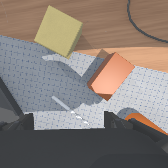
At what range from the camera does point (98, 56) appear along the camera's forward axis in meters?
0.18

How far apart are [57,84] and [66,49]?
0.07 meters

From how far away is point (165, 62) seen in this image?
19.1 cm

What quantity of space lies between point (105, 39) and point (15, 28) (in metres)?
0.14

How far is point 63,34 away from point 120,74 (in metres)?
0.09

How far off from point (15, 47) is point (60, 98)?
111 mm

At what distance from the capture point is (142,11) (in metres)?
0.18

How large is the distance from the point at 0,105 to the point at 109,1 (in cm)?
24.4

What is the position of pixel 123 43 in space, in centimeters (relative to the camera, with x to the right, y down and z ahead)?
(6.0, -6.3, 18.3)

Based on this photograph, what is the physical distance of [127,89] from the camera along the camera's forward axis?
0.20 metres

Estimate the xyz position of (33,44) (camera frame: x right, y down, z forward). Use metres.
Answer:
(-0.081, -0.064, 0.174)

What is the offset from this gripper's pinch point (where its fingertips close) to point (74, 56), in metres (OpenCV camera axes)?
(0.004, -0.088, 0.044)

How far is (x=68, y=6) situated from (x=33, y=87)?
0.460 feet

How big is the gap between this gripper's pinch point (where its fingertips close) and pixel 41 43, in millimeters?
99

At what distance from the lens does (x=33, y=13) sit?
0.17 metres

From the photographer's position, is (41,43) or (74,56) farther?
(74,56)

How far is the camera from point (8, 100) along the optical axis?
0.559 feet

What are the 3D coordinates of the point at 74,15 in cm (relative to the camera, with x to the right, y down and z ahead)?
(-1.6, -10.5, 17.2)

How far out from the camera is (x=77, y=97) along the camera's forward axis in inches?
7.54

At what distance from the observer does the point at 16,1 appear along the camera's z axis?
16.3cm

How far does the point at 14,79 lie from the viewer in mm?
181
